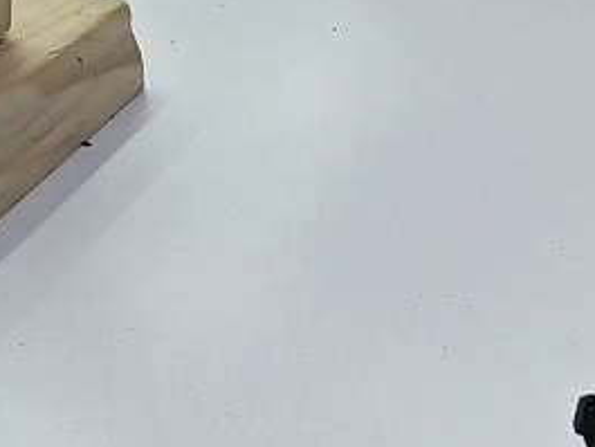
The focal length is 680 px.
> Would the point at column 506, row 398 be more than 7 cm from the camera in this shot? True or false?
True.
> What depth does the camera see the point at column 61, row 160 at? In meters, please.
Roughly 0.193 m.
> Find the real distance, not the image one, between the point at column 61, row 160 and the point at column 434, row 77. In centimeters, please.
Roughly 12.0 cm.
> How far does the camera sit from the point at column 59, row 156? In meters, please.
Roughly 0.192 m.
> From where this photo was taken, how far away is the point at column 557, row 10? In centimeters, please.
Roughly 27.8 cm.
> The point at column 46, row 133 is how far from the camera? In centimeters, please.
Roughly 18.5 cm.
